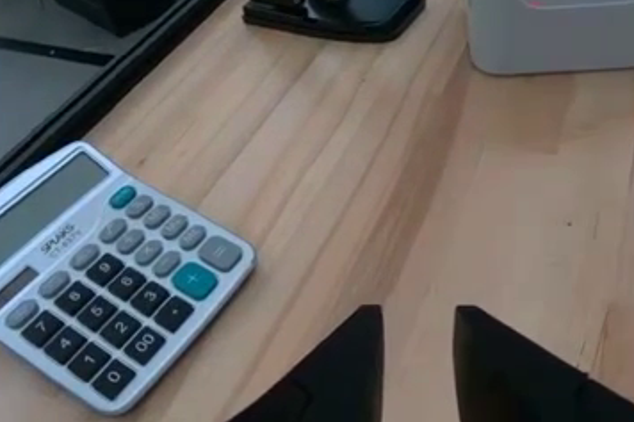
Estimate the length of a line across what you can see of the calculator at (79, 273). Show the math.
Real size ≈ 11.8 cm
Endpoints: (16, 353), (148, 187)
Size in pixels = √((148 − 16)² + (353 − 187)²) = 212 px
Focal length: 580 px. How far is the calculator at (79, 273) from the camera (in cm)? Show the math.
Depth = focal length × real size / size in pixels = 580 × 11.8 / 212 = 32.3 cm
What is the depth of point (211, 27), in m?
0.53
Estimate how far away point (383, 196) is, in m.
0.37
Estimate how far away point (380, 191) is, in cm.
37.2
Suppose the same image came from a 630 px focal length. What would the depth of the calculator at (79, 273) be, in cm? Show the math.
Depth = focal length × real size / size in pixels = 630 × 11.8 / 212 = 35.1 cm
